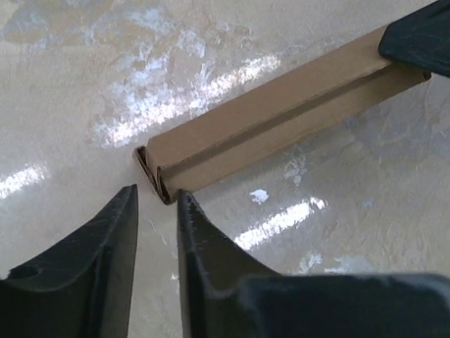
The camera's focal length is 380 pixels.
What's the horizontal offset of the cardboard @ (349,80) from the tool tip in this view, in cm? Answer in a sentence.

To line the gripper up with the cardboard, it needs to move 7.6 cm right.

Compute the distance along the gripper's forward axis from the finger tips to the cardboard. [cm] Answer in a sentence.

Only counting the approach direction, the cardboard is forward of the fingertip plane by 3.4 cm.

